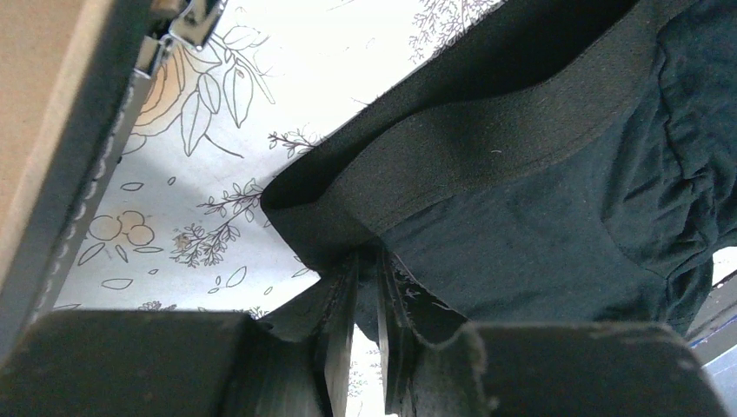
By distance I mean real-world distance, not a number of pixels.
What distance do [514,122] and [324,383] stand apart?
10.3 cm

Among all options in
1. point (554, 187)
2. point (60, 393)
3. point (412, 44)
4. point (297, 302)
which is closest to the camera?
point (60, 393)

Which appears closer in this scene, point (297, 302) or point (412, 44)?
point (297, 302)

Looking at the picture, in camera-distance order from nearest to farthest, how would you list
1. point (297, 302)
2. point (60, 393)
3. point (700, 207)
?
point (60, 393), point (297, 302), point (700, 207)

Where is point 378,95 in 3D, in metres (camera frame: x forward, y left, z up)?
(0.120, -0.003, 0.038)

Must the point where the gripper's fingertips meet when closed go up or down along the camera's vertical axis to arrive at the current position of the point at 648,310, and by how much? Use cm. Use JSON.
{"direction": "down", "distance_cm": 4.1}

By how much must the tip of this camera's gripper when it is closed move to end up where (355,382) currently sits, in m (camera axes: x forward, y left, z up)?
(0.049, 0.006, -0.072)

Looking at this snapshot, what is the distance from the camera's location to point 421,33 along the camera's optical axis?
0.113 m

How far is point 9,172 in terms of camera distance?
0.059 meters

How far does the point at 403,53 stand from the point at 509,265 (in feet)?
0.372

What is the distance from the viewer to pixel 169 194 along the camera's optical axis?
0.116 meters

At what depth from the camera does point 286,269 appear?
14.5cm

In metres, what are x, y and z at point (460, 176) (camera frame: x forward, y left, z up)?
(0.134, -0.032, 0.013)

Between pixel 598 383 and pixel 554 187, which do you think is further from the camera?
pixel 554 187

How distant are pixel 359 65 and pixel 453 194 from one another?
0.056m

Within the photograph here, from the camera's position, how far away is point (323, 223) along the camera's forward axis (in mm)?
134

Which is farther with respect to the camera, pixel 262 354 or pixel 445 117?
pixel 445 117

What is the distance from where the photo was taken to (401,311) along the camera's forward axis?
0.272ft

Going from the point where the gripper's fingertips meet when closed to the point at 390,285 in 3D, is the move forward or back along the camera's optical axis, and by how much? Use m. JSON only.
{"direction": "back", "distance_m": 0.048}

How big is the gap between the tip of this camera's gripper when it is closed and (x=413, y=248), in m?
0.021

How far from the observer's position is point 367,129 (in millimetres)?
124

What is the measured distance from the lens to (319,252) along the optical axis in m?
0.139

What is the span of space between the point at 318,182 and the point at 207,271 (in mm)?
53

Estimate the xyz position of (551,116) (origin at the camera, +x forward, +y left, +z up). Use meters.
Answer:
(0.127, -0.062, 0.033)

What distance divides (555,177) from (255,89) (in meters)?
0.122

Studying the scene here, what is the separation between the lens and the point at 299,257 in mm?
142

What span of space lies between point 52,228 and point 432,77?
10.5 centimetres
